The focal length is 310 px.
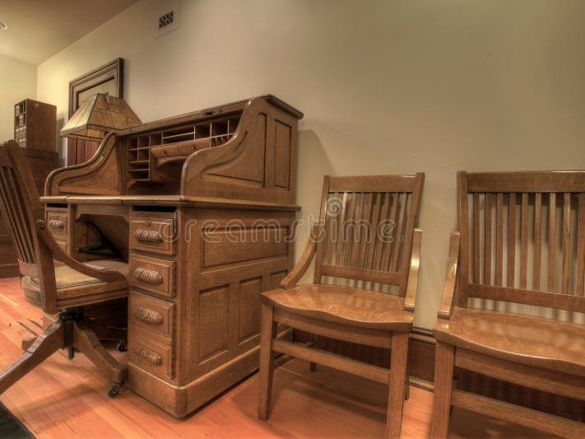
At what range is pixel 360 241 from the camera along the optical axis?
1.52 meters

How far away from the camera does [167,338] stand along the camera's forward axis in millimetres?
1205

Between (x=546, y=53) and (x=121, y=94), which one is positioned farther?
(x=121, y=94)

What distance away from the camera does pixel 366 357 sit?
1626mm

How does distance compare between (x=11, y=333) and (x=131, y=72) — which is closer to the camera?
(x=11, y=333)

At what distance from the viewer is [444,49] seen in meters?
1.45

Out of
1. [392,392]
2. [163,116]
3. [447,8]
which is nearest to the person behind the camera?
[392,392]

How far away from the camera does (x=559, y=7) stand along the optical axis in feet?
4.10

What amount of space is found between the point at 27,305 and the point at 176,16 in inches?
104

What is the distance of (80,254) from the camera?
1.88m

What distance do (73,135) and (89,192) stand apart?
0.67 m

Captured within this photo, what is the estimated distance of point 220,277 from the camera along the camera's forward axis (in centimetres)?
133

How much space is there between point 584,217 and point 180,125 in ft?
6.45

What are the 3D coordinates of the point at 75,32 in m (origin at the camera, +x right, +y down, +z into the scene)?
(-2.37, -2.03, 3.29)

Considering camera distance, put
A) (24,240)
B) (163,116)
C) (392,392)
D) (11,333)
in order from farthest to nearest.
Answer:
(163,116), (11,333), (24,240), (392,392)

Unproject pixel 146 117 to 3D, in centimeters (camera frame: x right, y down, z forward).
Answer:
(-130, -91, 271)

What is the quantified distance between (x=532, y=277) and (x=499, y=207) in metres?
0.29

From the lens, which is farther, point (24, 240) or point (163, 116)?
point (163, 116)

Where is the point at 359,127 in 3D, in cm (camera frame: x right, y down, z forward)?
(36, -49, 166)

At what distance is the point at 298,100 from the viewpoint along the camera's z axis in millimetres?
1859

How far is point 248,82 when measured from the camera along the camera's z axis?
2058 mm

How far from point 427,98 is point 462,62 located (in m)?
0.20

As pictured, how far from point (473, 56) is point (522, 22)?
0.20 metres
